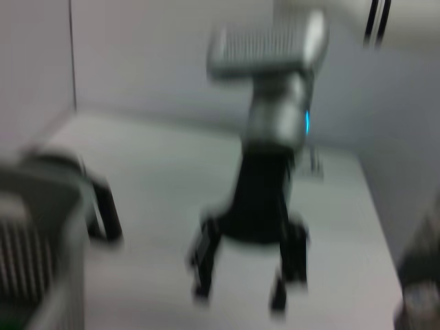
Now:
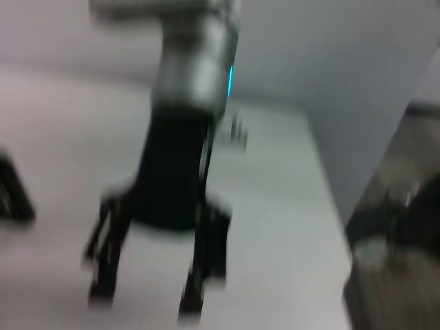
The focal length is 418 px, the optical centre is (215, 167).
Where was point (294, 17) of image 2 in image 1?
[340, 92]
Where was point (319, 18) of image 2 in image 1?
[363, 93]
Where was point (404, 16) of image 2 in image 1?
out of view
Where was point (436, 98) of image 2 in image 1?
out of view
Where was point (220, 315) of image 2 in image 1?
out of view
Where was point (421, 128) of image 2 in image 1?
out of view
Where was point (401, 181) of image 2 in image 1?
out of view
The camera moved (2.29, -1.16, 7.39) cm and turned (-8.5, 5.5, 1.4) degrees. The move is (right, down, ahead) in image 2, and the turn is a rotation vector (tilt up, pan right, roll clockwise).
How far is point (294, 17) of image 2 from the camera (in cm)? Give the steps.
Same point in image 1: (340, 92)
Lens distortion: small
Corrected for the turn = (340, 92) rotated by (8.5, -5.5, -1.4) degrees = (299, 26)
Shift in y = 26 - 17 = 9 px, too small to triangulate
Depth ≈ 72.3 cm
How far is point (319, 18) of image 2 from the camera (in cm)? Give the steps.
Same point in image 1: (363, 93)
Lens distortion: small
Corrected for the turn = (363, 93) rotated by (8.5, -5.5, -1.4) degrees = (321, 27)
Shift in y = 27 - 18 = 9 px, too small to triangulate
Depth ≈ 72.4 cm
